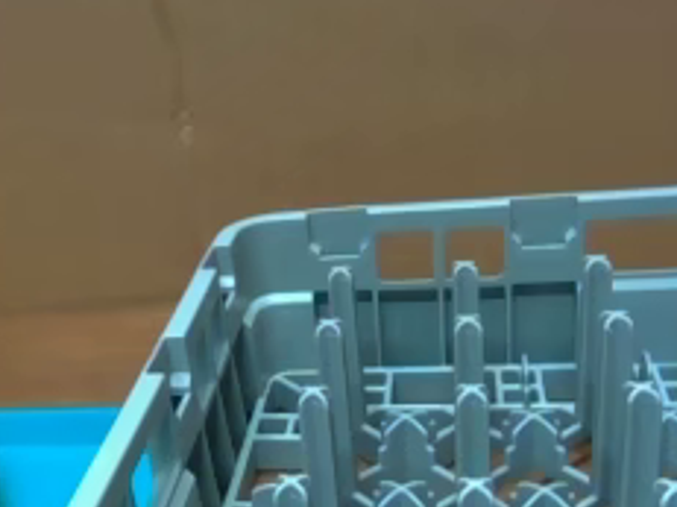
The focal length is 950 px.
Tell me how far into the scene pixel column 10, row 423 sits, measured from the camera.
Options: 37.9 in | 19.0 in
19.0 in
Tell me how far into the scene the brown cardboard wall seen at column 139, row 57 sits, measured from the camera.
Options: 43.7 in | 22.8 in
22.8 in
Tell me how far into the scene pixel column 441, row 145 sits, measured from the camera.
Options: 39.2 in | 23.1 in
23.1 in
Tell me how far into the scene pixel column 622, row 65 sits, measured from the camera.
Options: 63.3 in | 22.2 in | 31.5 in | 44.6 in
22.2 in
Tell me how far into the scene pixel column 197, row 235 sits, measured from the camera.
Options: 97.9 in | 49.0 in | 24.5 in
24.5 in
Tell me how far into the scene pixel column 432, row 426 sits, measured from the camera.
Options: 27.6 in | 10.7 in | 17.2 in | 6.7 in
17.2 in
